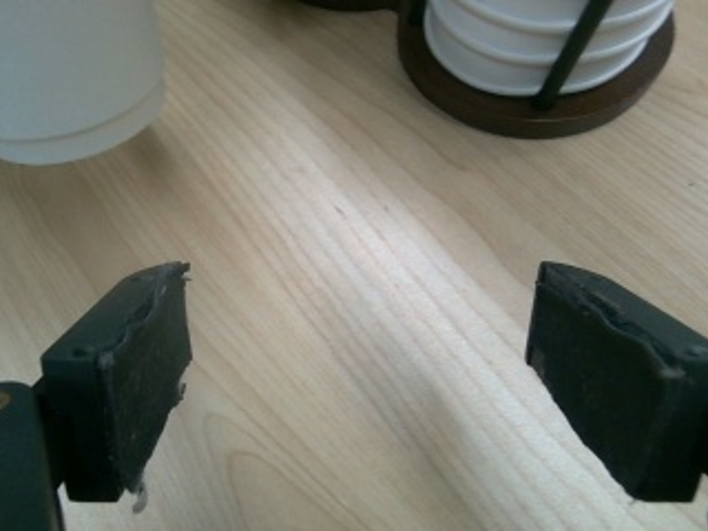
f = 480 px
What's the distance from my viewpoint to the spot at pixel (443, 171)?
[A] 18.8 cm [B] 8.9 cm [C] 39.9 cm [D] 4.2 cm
[A] 18.8 cm
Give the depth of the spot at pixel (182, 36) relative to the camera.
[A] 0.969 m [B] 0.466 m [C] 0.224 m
[C] 0.224 m
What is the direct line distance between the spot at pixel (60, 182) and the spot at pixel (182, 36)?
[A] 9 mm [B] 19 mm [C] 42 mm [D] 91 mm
[D] 91 mm
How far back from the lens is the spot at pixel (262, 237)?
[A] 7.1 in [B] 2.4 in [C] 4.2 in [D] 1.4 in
[A] 7.1 in
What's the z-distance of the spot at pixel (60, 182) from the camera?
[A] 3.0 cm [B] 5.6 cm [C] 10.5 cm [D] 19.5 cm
[D] 19.5 cm
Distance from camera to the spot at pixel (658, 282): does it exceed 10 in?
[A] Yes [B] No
[B] No
